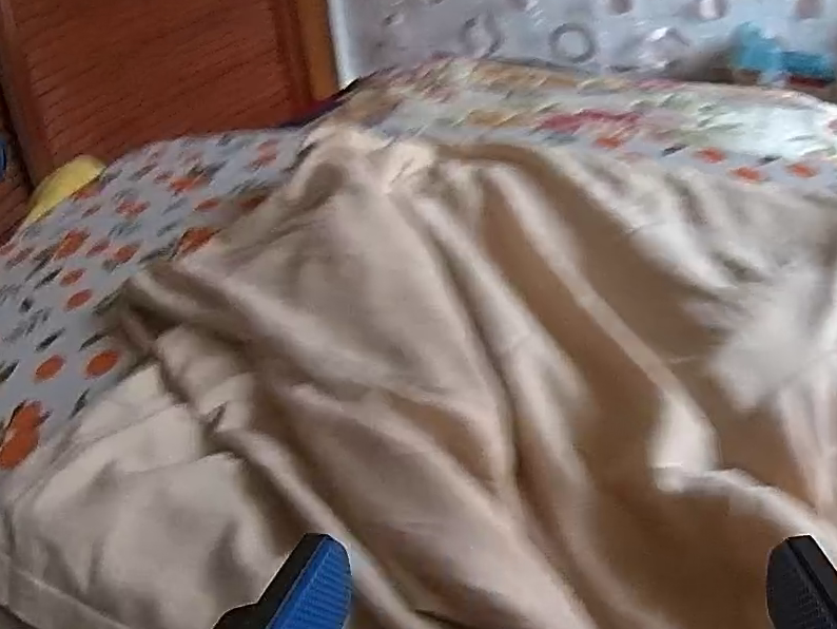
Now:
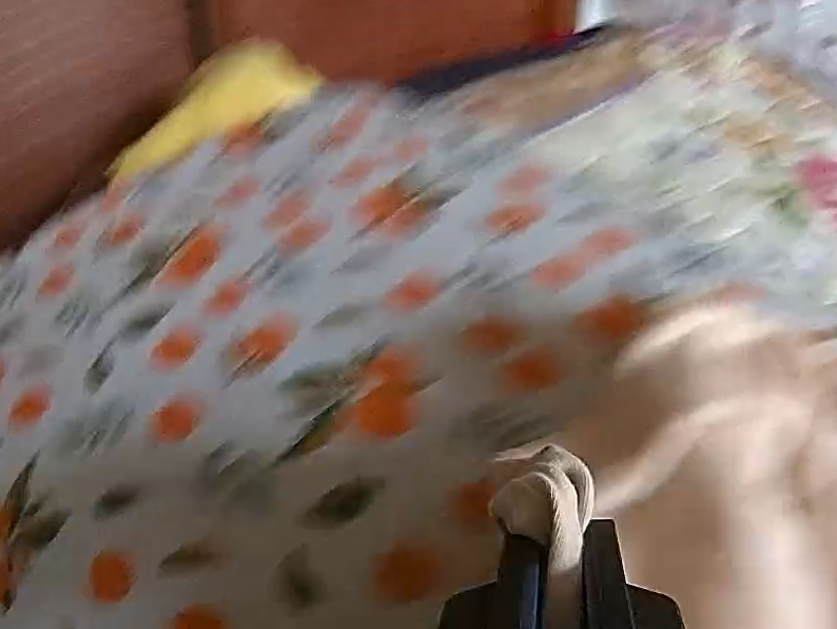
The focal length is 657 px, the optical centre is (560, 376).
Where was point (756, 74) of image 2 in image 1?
[489, 74]
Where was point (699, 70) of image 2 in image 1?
[439, 87]
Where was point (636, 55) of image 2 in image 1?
[383, 93]
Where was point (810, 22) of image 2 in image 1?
[537, 22]
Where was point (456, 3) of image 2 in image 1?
[224, 98]
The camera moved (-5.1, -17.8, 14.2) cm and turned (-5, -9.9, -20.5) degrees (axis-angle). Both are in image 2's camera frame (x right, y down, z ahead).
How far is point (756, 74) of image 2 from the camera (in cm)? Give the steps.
Match in image 1: (489, 74)
Lens distortion: too large to triangulate
Depth ≈ 118.8 cm
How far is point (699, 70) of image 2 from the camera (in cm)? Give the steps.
Match in image 1: (439, 87)
Lens distortion: too large to triangulate
Depth ≈ 114.1 cm
